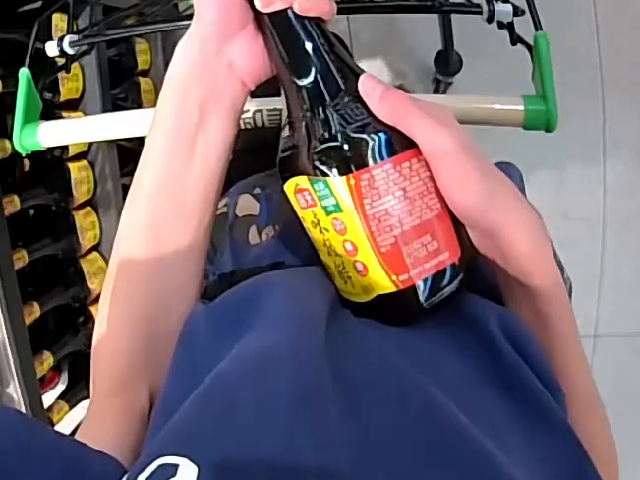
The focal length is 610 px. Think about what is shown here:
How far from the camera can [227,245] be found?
46.5cm

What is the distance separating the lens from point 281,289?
0.363 metres

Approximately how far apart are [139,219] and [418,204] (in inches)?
6.89

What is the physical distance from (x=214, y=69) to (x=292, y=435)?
0.221 metres

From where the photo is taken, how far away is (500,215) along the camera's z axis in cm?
33.4

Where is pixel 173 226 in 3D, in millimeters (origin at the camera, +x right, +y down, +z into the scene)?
(-92, -9, 379)

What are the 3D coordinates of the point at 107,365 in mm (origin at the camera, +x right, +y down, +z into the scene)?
(-137, 79, 368)

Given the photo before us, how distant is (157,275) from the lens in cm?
37.7

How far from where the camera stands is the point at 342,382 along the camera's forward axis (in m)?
0.290

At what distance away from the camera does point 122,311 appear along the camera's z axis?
14.66 inches

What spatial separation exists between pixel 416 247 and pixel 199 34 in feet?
0.589

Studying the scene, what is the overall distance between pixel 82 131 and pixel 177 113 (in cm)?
25.9

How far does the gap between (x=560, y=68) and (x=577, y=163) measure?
0.773ft

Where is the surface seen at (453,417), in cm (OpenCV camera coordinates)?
(6.8, 8.6, 28.7)

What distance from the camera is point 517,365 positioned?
1.111 ft

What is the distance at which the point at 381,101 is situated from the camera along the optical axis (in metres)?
0.328

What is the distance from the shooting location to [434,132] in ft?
1.072
